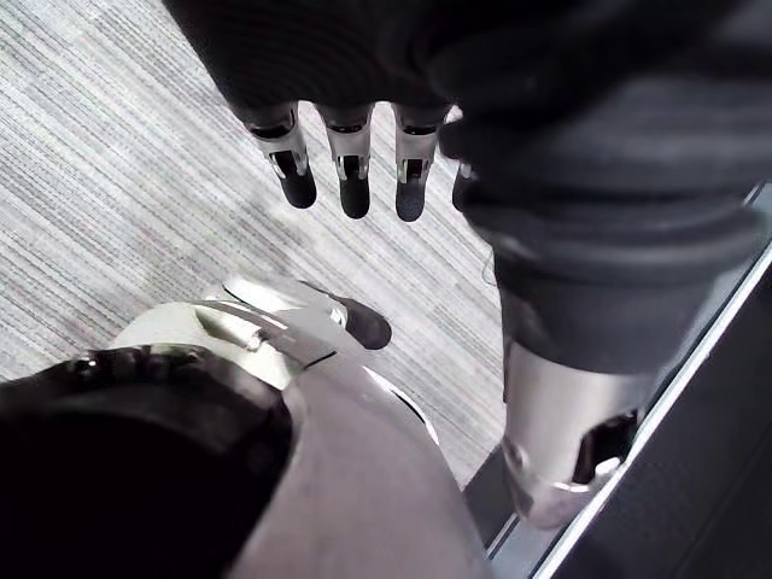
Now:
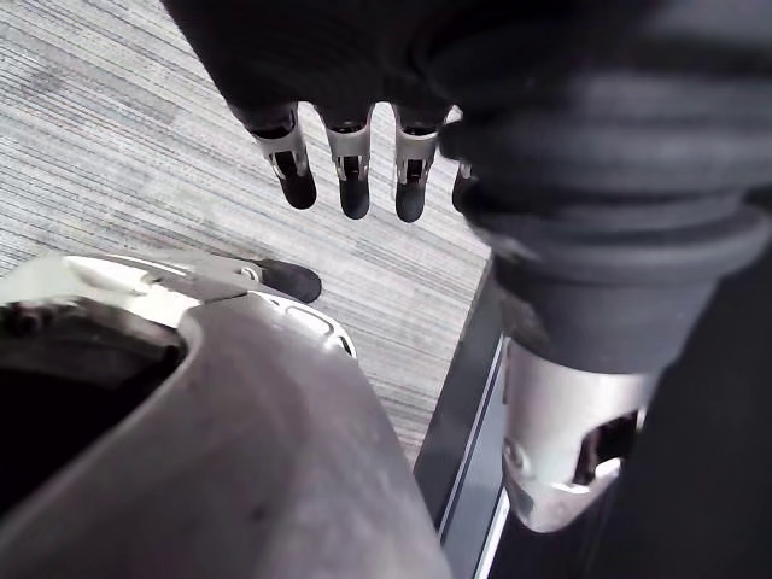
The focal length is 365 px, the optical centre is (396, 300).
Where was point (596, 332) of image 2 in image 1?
on the gripper
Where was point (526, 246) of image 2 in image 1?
on the gripper
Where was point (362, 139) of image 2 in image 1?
on the gripper
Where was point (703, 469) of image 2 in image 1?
out of view
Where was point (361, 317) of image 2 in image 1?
[416, 380]
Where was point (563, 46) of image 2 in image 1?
on the gripper
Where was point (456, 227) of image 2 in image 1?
hidden
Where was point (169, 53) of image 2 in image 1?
hidden
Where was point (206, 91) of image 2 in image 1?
hidden
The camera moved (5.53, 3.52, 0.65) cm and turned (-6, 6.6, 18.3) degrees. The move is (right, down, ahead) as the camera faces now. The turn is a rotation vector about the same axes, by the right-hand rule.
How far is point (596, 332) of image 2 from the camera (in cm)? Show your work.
Match in image 1: it moves with the camera, so can't triangulate
Depth ≈ 6.6 cm
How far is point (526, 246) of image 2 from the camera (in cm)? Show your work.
Match in image 1: it moves with the camera, so can't triangulate
Depth ≈ 6.2 cm
